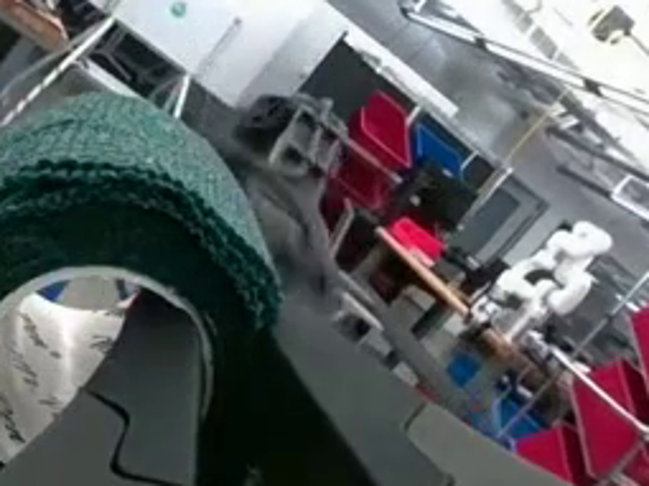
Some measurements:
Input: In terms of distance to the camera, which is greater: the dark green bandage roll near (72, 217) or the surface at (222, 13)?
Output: The surface at (222, 13).
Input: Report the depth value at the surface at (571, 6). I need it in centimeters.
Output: Approx. 517.6 cm.
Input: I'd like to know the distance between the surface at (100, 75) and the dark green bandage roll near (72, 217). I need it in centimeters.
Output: Approx. 507.1 cm.
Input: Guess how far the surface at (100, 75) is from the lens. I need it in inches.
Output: Approx. 191.9 in.
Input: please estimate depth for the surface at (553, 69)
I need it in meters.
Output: Approx. 5.414 m.
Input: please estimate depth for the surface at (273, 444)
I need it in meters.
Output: Approx. 0.089 m.
